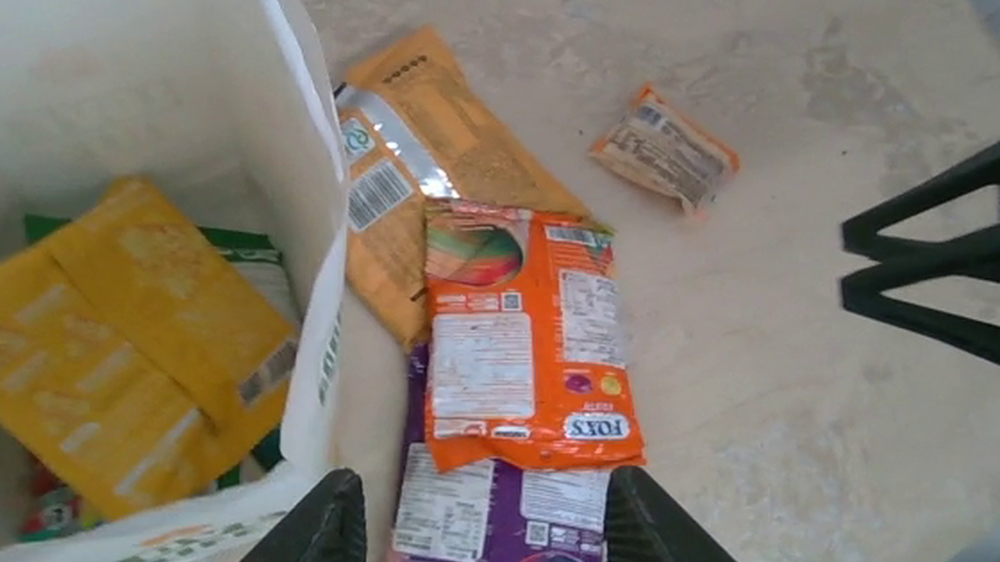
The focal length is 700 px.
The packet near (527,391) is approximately 12 centimetres in width.
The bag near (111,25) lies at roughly 28 centimetres from the camera.
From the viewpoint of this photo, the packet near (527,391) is 40 centimetres away.
